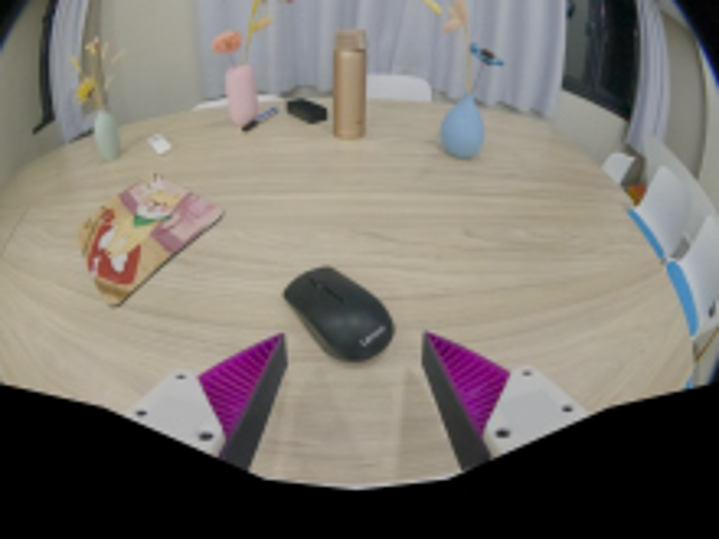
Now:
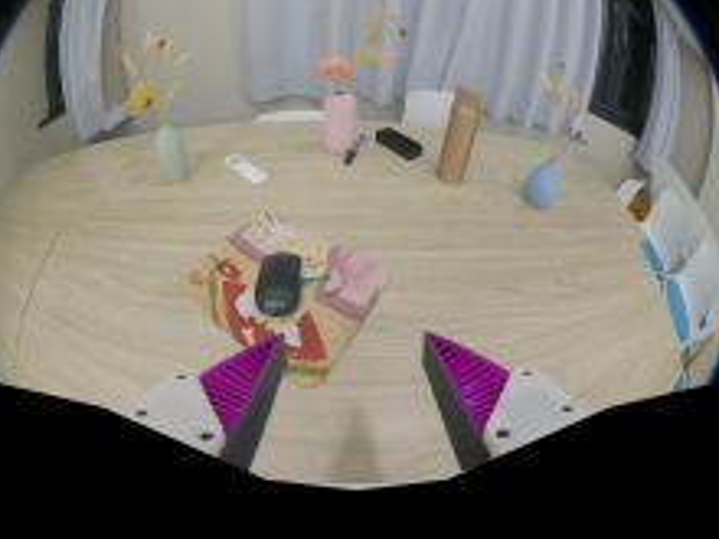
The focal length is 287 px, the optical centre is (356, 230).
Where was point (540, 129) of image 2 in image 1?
[510, 109]
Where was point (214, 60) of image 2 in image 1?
[174, 63]
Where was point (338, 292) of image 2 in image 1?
[170, 229]
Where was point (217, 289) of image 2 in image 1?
[95, 230]
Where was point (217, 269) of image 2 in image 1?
[101, 216]
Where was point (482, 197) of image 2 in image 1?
[381, 149]
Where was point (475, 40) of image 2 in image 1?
[421, 19]
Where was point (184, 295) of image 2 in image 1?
[77, 236]
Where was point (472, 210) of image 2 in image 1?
[360, 159]
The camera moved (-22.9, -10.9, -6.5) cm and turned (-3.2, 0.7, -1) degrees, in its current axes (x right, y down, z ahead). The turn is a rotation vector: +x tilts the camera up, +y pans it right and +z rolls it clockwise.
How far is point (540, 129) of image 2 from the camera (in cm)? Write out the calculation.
In image 1: (510, 109)
Lens distortion: too large to triangulate
Depth ≈ 126.2 cm
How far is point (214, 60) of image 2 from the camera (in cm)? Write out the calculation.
In image 1: (174, 63)
Lens distortion: too large to triangulate
Depth ≈ 95.0 cm
